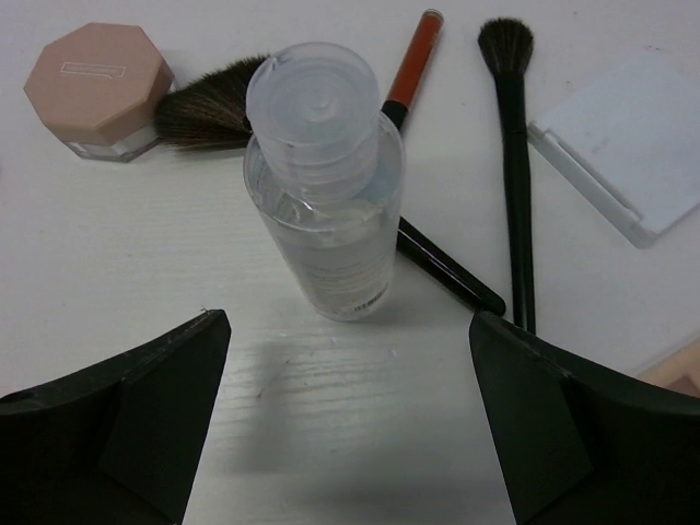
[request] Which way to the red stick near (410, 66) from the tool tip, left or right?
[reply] Pretty sure it's right.
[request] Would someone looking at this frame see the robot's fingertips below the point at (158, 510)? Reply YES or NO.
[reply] NO.
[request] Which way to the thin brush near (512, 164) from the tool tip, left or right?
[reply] Pretty sure it's right.
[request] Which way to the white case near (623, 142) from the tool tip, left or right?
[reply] Pretty sure it's right.
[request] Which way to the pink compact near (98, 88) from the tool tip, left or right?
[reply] Pretty sure it's left.
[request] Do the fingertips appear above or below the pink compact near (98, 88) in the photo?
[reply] In the photo, the fingertips are below the pink compact near (98, 88).
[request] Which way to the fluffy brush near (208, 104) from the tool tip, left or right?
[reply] Pretty sure it's left.
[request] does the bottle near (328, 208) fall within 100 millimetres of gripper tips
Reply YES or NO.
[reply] YES.
